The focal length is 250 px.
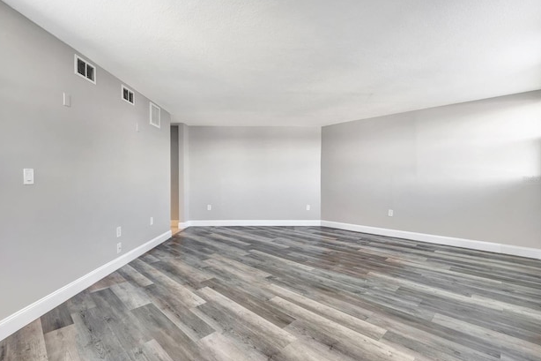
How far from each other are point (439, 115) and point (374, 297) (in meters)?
3.35

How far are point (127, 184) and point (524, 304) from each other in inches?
167

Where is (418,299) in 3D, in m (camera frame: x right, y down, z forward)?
(1.33, 1.07, 2.26)

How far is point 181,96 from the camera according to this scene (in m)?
3.62

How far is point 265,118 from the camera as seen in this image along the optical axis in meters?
4.98

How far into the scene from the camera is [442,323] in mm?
1885

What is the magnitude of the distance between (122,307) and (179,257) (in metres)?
1.35

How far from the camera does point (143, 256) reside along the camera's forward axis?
3459 millimetres

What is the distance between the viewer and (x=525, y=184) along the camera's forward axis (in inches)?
135

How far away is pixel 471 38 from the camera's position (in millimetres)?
2064

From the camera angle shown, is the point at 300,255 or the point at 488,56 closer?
the point at 488,56

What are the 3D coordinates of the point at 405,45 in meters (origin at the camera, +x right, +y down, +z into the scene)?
(1.20, -1.19, 2.20)

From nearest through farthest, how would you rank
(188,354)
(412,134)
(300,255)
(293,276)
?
(188,354) → (293,276) → (300,255) → (412,134)

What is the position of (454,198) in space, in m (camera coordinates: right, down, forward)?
(2.96, 0.28, 4.02)

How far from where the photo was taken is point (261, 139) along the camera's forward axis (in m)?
5.72

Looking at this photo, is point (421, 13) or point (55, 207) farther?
point (55, 207)

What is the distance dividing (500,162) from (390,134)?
164 centimetres

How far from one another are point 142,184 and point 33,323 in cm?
191

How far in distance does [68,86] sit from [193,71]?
3.76 ft

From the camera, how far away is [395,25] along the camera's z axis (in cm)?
192

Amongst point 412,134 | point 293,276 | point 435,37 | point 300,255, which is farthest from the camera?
point 412,134

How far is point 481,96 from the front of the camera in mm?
3584

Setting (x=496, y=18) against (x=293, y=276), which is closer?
(x=496, y=18)
